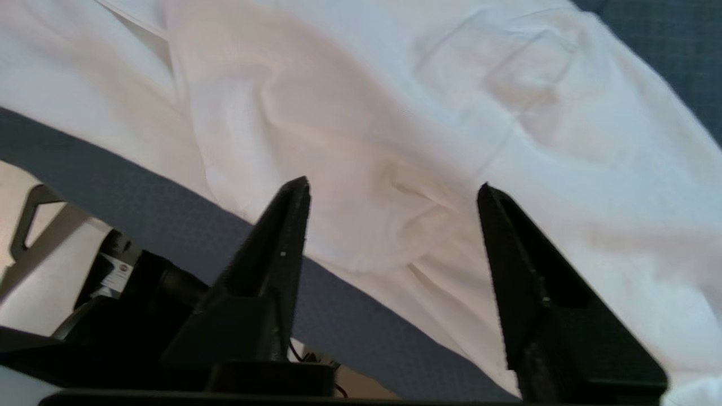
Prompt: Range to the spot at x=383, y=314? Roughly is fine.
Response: roughly 9in

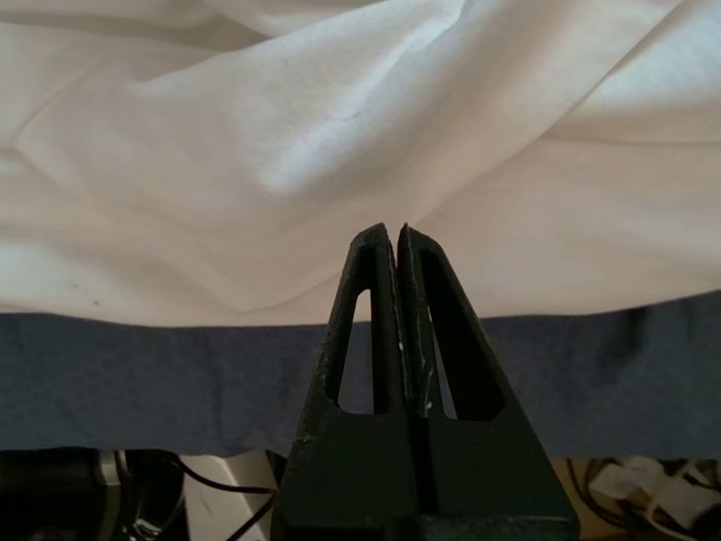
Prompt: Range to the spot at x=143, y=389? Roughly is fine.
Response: roughly 9in

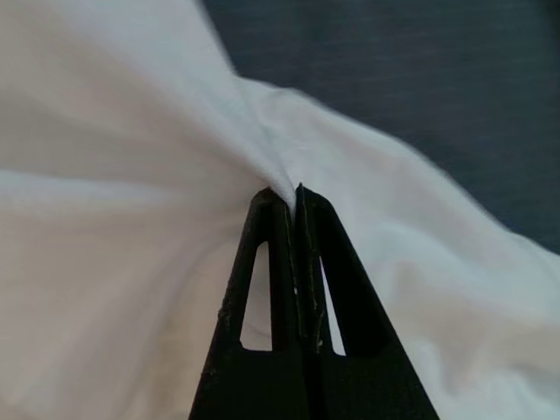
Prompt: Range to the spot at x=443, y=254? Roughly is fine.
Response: roughly 8in

